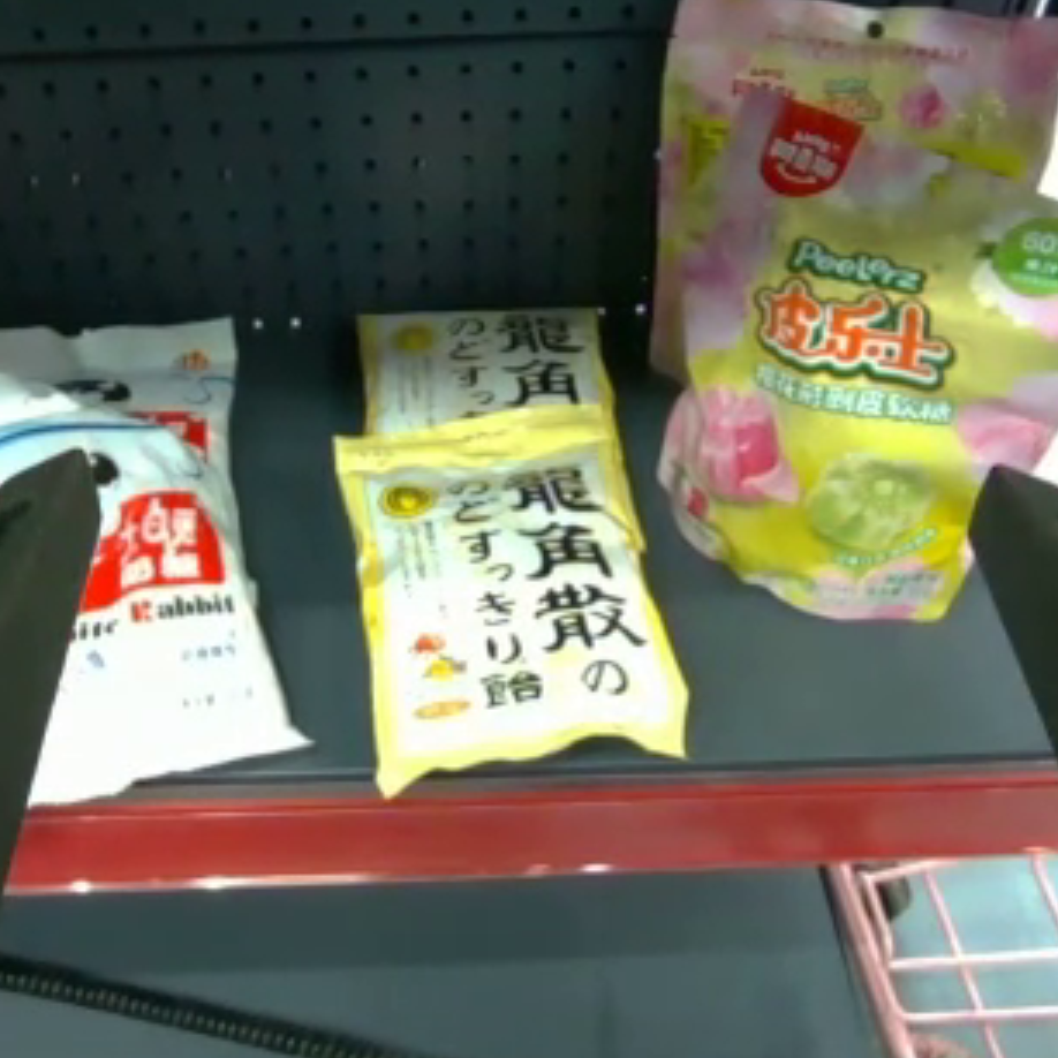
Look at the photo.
Query: Any idea how wide the yellow packet seen at <516, 634> is? Measure in m.
Result: 0.114 metres.
Query: Work out how far the yellow packet seen at <516, 634> is from the camera's viewpoint. Measure in m.
Result: 0.454 metres.
